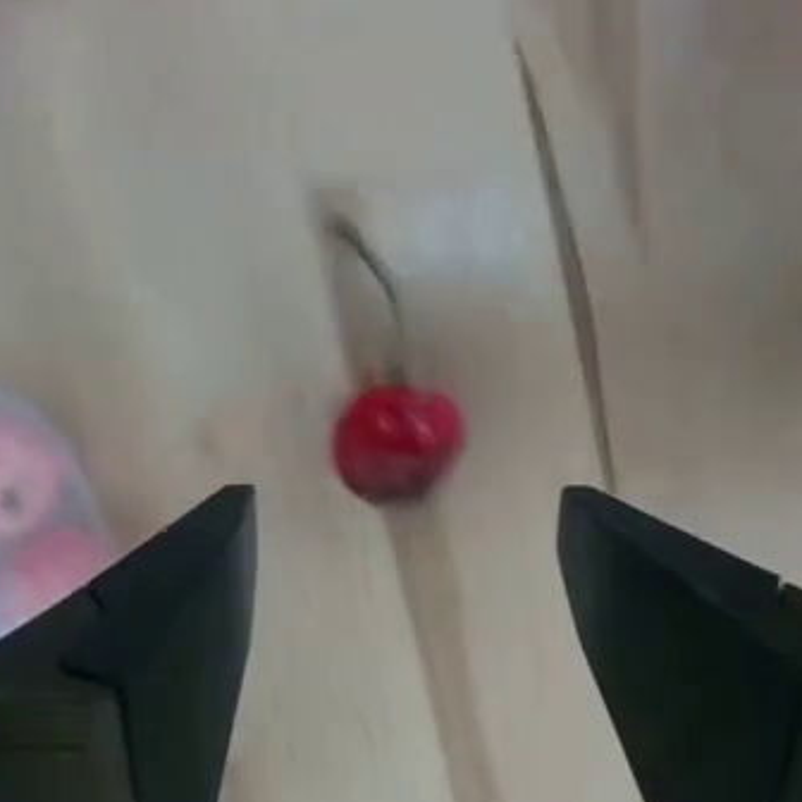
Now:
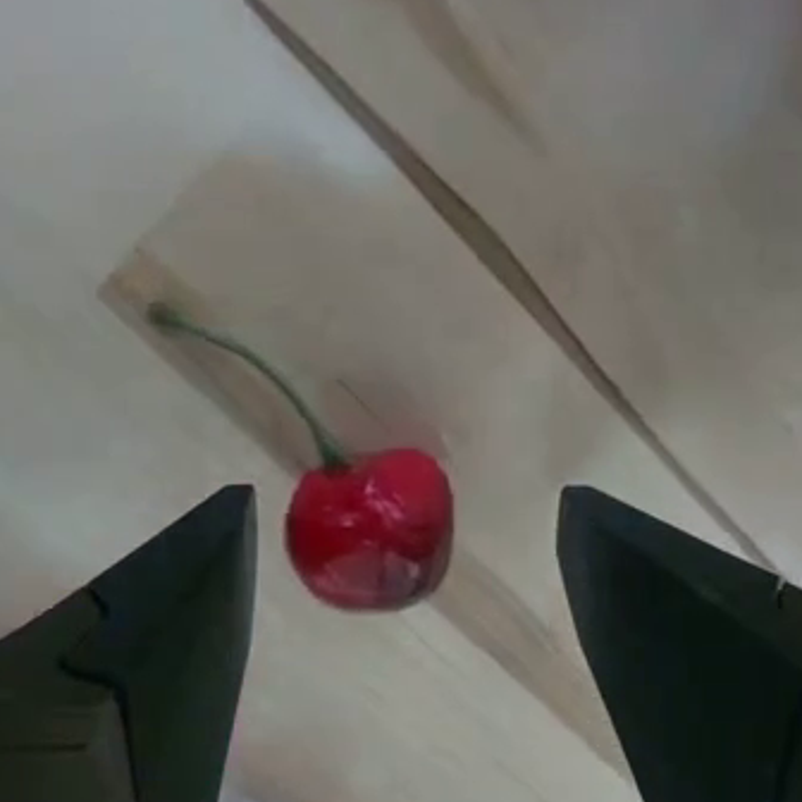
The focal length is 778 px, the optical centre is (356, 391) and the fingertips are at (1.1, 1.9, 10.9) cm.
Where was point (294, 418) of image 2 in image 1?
[383, 338]
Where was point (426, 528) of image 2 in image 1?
[434, 456]
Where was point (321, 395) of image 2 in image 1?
[416, 335]
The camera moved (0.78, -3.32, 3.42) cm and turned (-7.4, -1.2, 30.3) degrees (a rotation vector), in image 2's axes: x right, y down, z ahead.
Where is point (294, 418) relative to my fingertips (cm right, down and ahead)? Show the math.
Match in image 1: (383, 338)
Lens distortion: small
Without the rotation = (383, 338) rotated by (7.4, 1.2, -30.3) degrees = (342, 229)
Parallax in y = 229 - 418 = -189 px
Pixels from centre = 229 - 391 = -162 px
Depth = (focal length * move down - pixels from centre * move ahead) / parallax = (778 * (-3.32) - (-162) * 3.42) / (-189) = (-2582.96 - (-554.04)) / (-189) = -2028.92 / (-189) = 10.7 cm
Right of the camera = (x - centre x) * depth / focal length = (294 - 356) * 10.7 / 778 = -0.9 cm
Down from the camera = (y - centre y) * depth / focal length = (418 - 391) * 10.7 / 778 = 0.4 cm
From the fingertips = (right, down, depth) - fingertips = (-0.9, 0.4, 10.7) - (1.1, 1.9, 10.9) = (-2.0, -1.5, -0.2) cm
If I closed now, would that point be between the fingertips? maybe
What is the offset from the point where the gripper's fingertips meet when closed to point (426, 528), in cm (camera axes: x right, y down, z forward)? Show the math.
Match in image 1: (434, 456)
Lens distortion: small
Without the rotation = (434, 456) rotated by (7.4, 1.2, -30.3) degrees = (446, 307)
Parallax in y = 307 - 528 = -221 px
Pixels from centre = 307 - 391 = -84 px
Depth = (focal length * move down - pixels from centre * move ahead) / parallax = (778 * (-3.32) - (-84) * 3.42) / (-221) = (-2582.96 - (-287.28)) / (-221) = -2295.68 / (-221) = 10.4 cm
Right of the camera = (x - centre x) * depth / focal length = (426 - 356) * 10.4 / 778 = 0.9 cm
Down from the camera = (y - centre y) * depth / focal length = (528 - 391) * 10.4 / 778 = 1.8 cm
From the fingertips = (right, down, depth) - fingertips = (0.9, 1.8, 10.4) - (1.1, 1.9, 10.9) = (-0.2, -0.1, -0.5) cm
If I closed now, would that point be between the fingertips? yes
